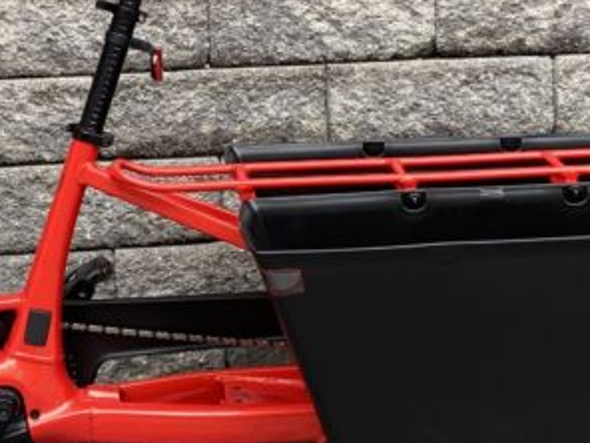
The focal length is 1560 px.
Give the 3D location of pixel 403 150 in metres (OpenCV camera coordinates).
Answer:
(0.28, -0.18, 4.06)

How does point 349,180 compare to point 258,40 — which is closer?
point 349,180

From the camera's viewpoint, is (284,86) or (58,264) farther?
(284,86)

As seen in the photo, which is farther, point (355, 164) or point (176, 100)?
point (176, 100)

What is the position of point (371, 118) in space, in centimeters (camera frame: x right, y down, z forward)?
(22, -29, 455)

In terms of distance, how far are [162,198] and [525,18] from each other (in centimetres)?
138

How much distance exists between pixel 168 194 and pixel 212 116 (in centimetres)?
71

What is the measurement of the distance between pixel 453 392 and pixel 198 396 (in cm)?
71

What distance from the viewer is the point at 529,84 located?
4607 millimetres

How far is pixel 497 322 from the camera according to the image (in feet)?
11.3

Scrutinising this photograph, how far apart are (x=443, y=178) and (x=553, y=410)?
57cm

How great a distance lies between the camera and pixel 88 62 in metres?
4.39

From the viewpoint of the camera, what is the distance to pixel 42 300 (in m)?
3.77

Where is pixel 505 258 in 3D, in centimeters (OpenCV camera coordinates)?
(45, 8, 340)

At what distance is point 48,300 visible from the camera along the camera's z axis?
3.78 meters

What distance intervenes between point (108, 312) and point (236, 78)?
90 cm

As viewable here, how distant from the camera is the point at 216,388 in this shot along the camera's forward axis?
390cm

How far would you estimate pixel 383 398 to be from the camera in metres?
3.49

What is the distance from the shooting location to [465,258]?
339 centimetres

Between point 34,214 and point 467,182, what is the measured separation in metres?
1.30

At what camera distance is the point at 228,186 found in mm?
3506
